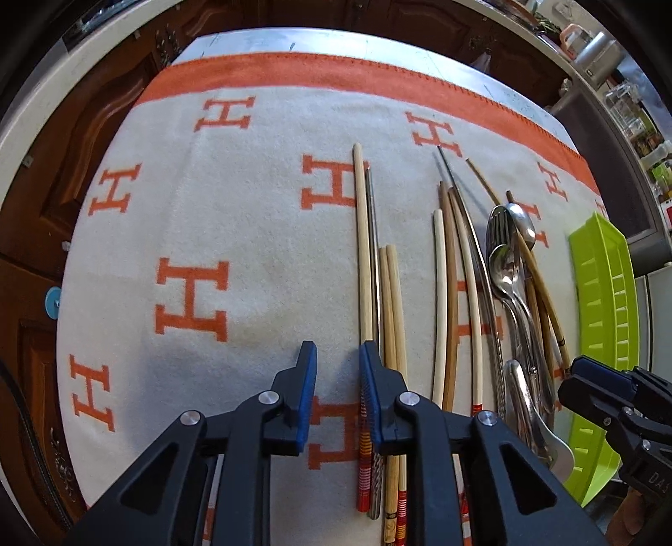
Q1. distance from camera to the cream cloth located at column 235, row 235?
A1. ~139 mm

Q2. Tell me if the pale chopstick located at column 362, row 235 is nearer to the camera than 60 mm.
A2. no

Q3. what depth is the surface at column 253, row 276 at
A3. ~136 mm

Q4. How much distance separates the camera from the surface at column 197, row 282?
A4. ~130 mm

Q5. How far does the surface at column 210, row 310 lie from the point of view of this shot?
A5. ~128 mm

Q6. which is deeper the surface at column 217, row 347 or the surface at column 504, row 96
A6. the surface at column 504, row 96

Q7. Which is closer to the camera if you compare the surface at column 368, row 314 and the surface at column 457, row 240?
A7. the surface at column 368, row 314

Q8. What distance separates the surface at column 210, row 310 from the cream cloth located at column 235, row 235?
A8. ~45 mm

